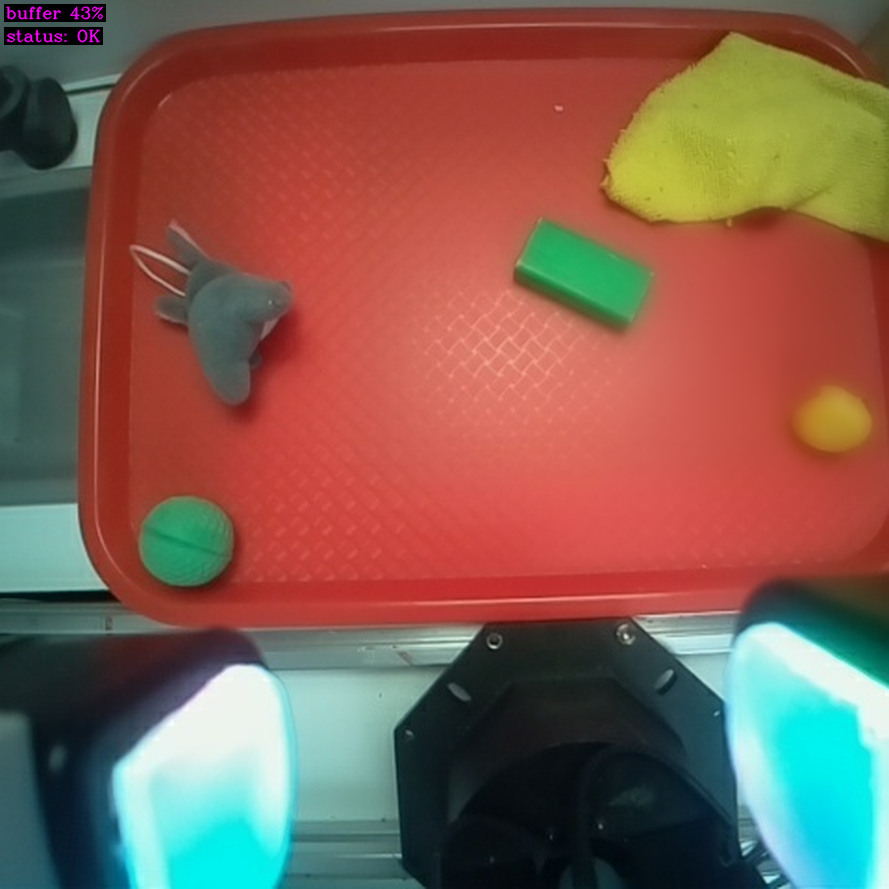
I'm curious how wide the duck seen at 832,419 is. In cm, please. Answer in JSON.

{"estimate_cm": 3.3}

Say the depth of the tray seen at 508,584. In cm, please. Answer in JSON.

{"estimate_cm": 29.0}

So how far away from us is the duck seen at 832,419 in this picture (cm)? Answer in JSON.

{"estimate_cm": 28.3}

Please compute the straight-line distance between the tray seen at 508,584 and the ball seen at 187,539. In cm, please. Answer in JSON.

{"estimate_cm": 14.8}

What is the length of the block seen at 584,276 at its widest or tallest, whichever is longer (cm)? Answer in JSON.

{"estimate_cm": 6.3}

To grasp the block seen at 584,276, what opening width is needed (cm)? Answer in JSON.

{"estimate_cm": 3.4}

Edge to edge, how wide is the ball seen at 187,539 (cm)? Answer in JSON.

{"estimate_cm": 4.1}

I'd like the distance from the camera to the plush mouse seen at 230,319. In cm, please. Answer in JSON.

{"estimate_cm": 26.4}

